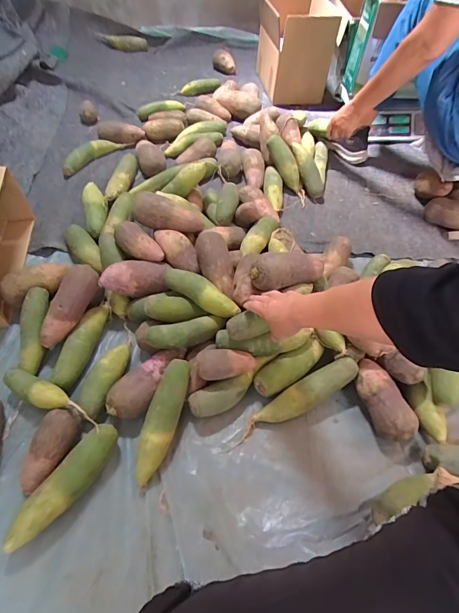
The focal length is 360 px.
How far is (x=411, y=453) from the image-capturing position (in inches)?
26.44

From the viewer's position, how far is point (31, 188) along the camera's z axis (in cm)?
108.8

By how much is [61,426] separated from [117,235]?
1.426 ft

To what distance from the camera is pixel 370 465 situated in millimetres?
655

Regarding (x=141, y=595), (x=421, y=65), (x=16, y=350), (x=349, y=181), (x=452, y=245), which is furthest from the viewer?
(x=349, y=181)

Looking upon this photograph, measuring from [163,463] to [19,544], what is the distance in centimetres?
23.7

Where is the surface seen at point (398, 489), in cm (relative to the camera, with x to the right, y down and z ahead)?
(27.4, 29.6, 57.8)

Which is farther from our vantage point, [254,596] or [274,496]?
[274,496]

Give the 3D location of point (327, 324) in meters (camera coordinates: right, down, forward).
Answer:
(0.128, 0.024, 0.466)

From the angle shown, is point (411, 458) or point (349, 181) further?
point (349, 181)

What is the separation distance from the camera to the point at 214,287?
0.737 m

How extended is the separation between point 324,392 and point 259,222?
0.431m

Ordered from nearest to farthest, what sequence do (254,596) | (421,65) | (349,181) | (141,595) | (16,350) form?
(254,596), (141,595), (16,350), (421,65), (349,181)

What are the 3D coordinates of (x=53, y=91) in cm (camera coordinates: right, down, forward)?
(-70.7, -86.2, 143.5)

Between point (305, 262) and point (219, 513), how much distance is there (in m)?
0.478

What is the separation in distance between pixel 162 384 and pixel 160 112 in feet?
3.505

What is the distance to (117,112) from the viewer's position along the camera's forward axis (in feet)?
4.549

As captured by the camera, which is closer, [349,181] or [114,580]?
[114,580]

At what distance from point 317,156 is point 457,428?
2.854ft

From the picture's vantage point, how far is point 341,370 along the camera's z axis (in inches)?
27.27

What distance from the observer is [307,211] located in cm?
106.3

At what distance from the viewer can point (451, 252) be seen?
0.985 m

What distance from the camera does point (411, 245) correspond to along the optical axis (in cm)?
99.5
